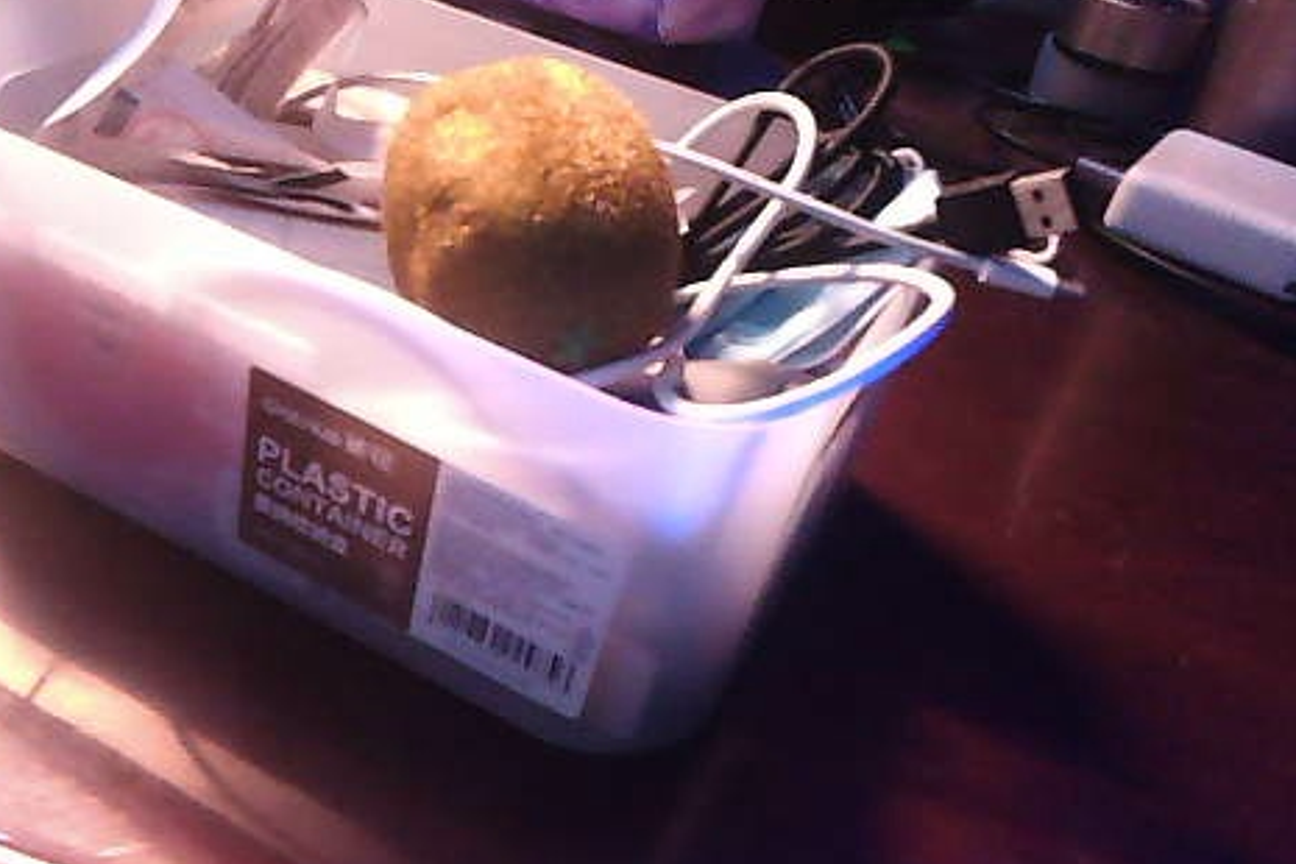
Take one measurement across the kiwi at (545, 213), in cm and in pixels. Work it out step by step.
Real size ≈ 5.7 cm
Endpoints: (385, 238), (669, 195)
Apparent size = √((669 - 385)² + (238 - 195)²) = 287 px
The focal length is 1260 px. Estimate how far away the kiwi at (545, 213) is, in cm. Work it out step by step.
Depth = focal length × real size / apparent size = 1260 × 5.7 / 287 = 25.0 cm
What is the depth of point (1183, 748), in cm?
29.0
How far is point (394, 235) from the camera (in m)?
0.254
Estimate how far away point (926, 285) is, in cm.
24.1
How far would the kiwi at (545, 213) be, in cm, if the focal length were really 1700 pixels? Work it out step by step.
Depth = focal length × real size / apparent size = 1700 × 5.7 / 287 = 33.8 cm
